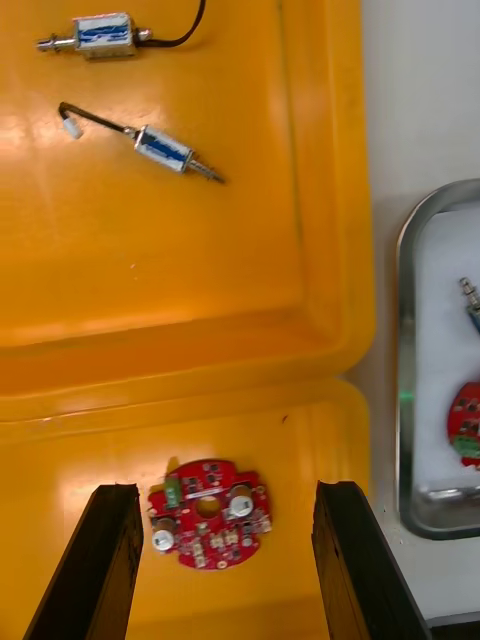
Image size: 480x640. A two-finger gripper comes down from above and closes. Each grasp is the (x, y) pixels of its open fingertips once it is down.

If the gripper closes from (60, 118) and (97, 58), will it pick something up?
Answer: No

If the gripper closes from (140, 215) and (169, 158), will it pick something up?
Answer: No

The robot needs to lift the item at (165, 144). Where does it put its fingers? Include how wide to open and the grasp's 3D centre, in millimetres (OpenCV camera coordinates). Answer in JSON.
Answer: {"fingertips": [[152, 181], [181, 122]], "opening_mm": 37, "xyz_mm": [-37, -92, 228]}

